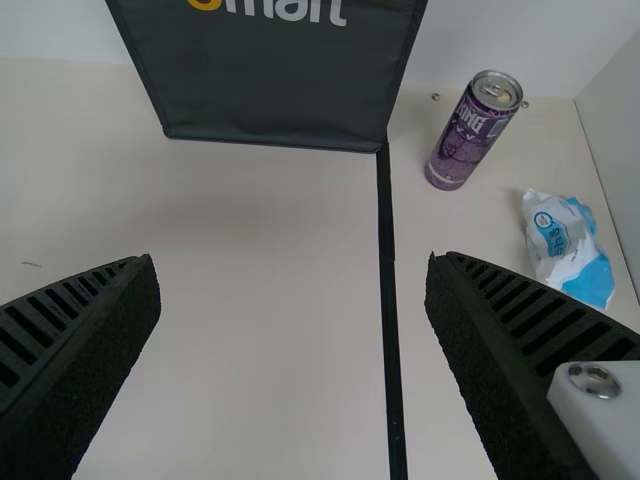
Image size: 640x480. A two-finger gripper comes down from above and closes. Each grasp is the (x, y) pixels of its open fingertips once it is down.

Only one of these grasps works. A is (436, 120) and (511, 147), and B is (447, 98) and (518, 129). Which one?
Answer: B

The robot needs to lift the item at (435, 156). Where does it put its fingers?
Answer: [[451, 94], [516, 128]]

